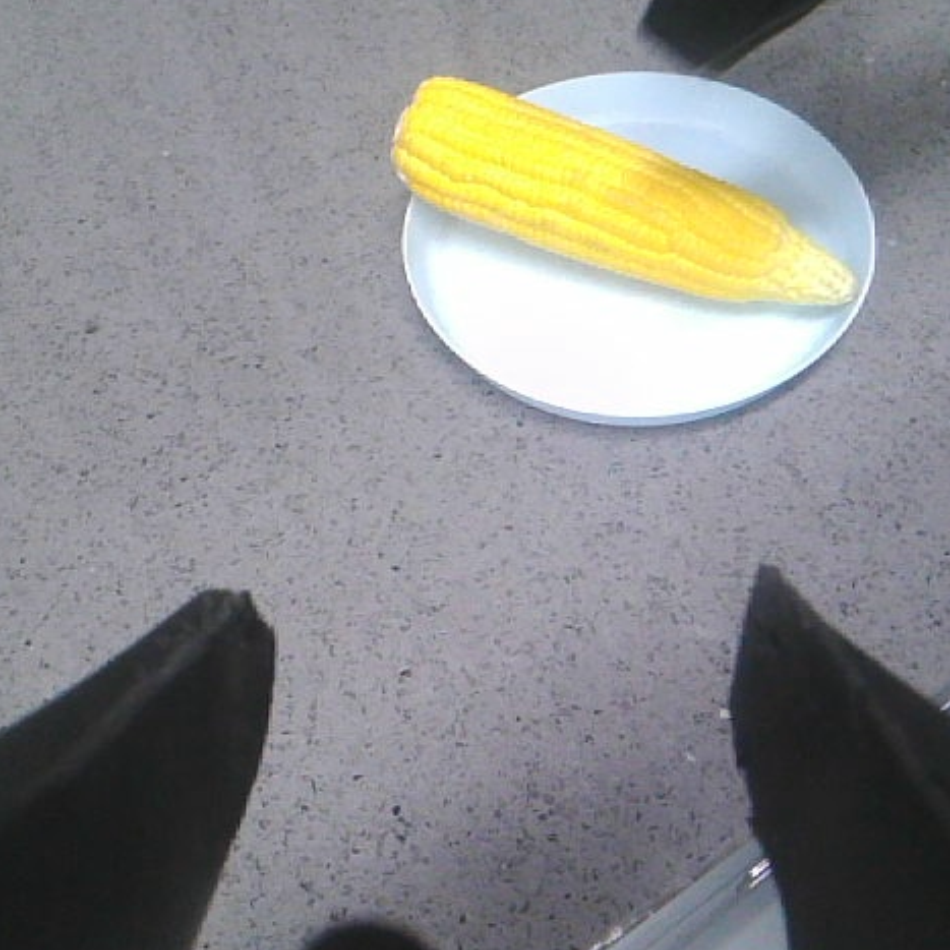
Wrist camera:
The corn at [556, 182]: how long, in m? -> Around 0.180m
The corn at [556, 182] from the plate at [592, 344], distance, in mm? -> Around 62mm
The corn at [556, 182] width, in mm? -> Around 46mm
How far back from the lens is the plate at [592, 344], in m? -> Around 0.380m
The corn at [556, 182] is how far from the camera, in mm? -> Around 365mm
